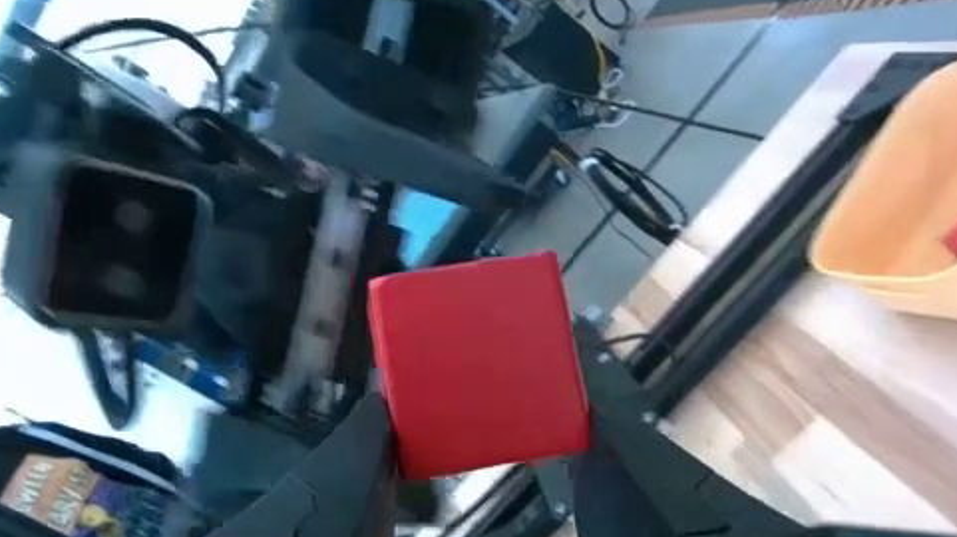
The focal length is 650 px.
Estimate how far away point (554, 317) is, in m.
0.10
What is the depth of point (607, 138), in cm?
337.4
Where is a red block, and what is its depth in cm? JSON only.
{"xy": [470, 321], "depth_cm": 9.6}
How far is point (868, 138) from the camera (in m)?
0.50
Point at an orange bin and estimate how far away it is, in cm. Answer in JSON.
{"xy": [952, 144], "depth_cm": 41.0}
